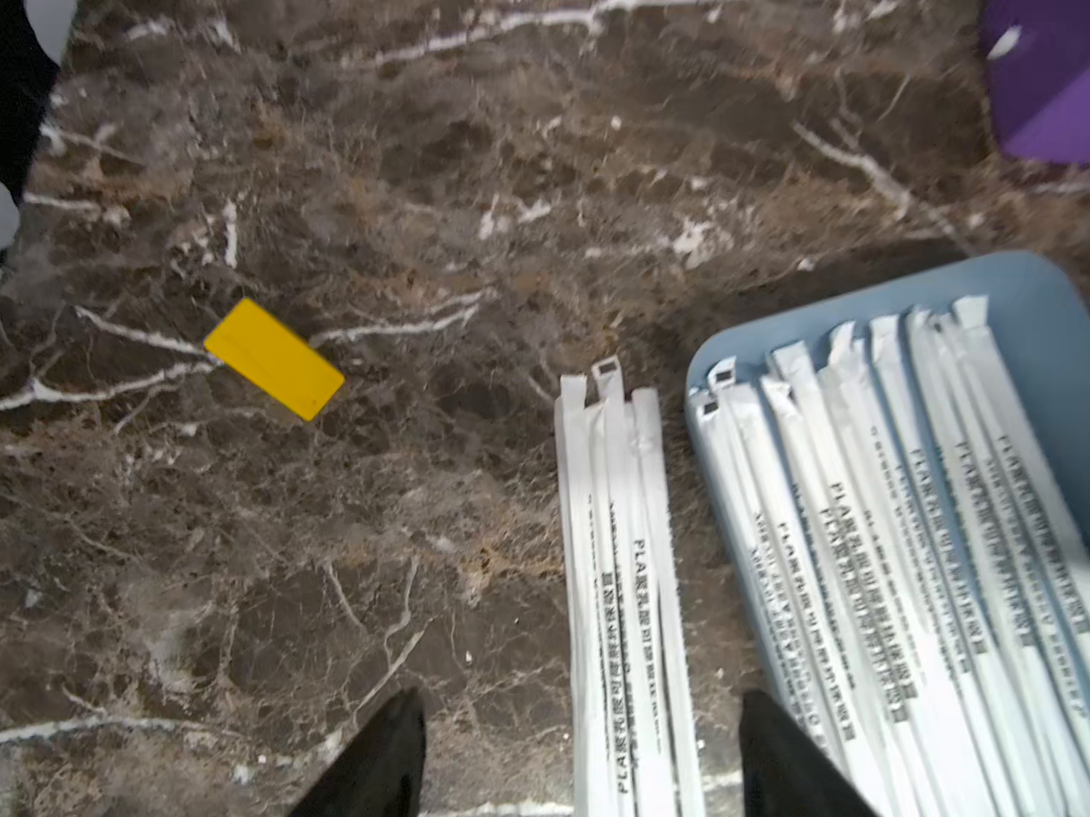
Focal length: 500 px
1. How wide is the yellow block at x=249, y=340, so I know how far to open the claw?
Approximately 3.0 centimeters.
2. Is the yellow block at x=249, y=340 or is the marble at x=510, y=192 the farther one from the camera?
The marble is further away.
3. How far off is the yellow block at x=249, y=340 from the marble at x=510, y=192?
15.7 centimeters
